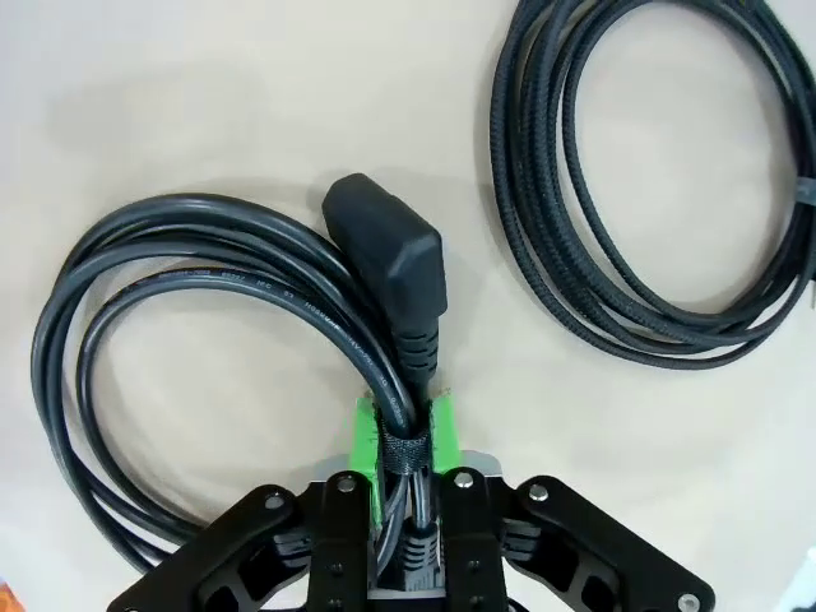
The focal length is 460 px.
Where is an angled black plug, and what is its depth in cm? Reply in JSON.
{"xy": [388, 255], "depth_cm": 10.2}
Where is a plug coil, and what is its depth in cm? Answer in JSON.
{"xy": [364, 344], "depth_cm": 12.7}
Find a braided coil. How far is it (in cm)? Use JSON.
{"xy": [529, 218], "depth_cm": 13.1}
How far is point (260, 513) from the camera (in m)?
0.094
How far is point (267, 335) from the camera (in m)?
0.145
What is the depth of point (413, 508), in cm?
14.6
